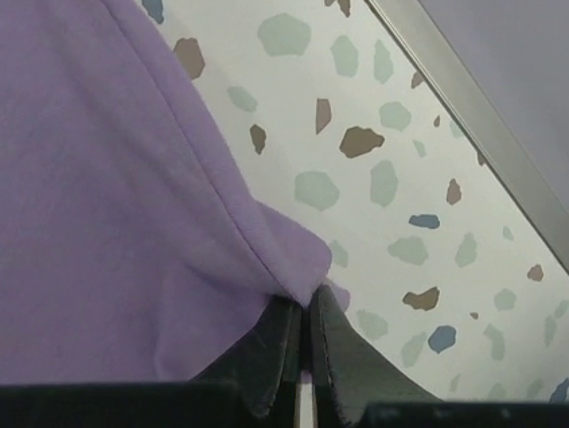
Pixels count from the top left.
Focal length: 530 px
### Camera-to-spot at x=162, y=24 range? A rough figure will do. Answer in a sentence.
Looking through the camera, the spot at x=162, y=24 is about 178mm away.

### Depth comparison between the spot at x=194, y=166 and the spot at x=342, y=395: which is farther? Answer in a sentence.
Checking the spot at x=194, y=166 against the spot at x=342, y=395, the farther from the camera turns out to be the spot at x=194, y=166.

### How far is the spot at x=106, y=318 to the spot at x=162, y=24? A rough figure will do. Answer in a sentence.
From the spot at x=106, y=318 to the spot at x=162, y=24 it is 97mm.

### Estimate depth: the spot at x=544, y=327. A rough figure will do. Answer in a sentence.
The camera is separated from the spot at x=544, y=327 by 257mm.

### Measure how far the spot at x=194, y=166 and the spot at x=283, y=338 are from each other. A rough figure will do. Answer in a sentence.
distance from the spot at x=194, y=166 to the spot at x=283, y=338 is roughly 69mm

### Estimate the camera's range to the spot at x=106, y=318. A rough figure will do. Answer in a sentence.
The depth of the spot at x=106, y=318 is 168mm.

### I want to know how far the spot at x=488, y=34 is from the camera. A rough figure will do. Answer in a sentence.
Seen from the camera, the spot at x=488, y=34 lies at a depth of 218mm.

